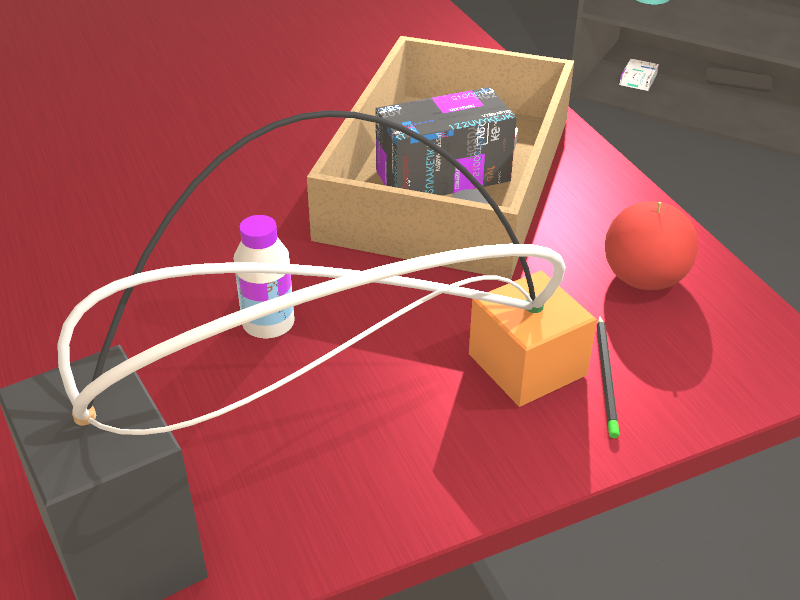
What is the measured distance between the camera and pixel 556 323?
81.1 centimetres

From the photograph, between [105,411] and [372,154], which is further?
[372,154]

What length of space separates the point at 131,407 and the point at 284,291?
250mm

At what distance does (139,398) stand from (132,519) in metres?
0.075

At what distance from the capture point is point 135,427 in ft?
2.070

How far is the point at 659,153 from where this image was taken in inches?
87.68

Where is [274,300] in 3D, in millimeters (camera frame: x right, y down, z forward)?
(-73, 0, 596)

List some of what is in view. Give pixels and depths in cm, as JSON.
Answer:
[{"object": "bottle", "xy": [263, 285], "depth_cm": 85.5}]

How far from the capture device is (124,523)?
0.631m

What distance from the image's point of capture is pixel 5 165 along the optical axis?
43.24 inches

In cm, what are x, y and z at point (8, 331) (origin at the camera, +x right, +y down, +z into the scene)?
(-34.5, 2.8, 90.0)

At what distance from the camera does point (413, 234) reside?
37.67 inches

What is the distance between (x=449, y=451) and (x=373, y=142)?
0.436 metres

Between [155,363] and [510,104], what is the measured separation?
0.531 metres

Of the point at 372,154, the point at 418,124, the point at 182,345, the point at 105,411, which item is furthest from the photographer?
the point at 372,154

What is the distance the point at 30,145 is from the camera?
1128 millimetres

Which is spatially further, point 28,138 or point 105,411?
point 28,138

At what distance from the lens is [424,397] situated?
841 mm
